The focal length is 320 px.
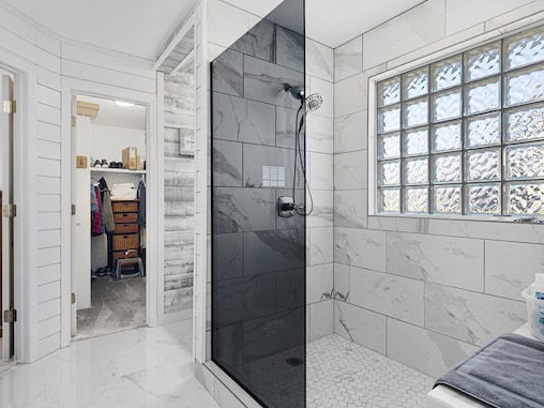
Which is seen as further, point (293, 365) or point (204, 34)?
point (204, 34)

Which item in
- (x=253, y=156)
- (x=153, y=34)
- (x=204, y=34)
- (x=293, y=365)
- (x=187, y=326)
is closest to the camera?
(x=293, y=365)

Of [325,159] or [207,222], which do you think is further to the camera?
[325,159]

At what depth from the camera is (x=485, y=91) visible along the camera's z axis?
1.97m

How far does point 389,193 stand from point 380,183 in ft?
0.36

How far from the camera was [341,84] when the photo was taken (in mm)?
2803

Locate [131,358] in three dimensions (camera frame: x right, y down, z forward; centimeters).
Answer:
(-109, 119, 246)

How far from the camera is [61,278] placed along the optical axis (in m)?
2.62

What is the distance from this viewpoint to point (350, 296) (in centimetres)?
271

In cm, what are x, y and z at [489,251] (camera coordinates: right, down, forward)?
(127, 28, 186)

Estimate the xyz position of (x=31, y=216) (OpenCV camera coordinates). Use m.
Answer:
(-1.81, 0.10, 2.40)

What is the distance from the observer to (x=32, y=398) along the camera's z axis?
193cm

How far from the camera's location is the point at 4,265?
2.41 metres

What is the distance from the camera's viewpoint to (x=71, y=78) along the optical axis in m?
2.69

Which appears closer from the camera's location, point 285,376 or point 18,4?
point 285,376

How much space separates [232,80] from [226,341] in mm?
1624

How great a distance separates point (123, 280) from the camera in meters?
4.76

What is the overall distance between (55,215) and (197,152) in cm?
137

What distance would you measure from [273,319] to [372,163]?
154 centimetres

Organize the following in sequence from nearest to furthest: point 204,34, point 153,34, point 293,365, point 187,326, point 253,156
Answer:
point 293,365
point 253,156
point 204,34
point 153,34
point 187,326

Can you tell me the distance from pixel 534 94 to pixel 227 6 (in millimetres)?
1973

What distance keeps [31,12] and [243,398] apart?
2.95 m

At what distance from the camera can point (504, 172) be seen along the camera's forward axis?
188 cm
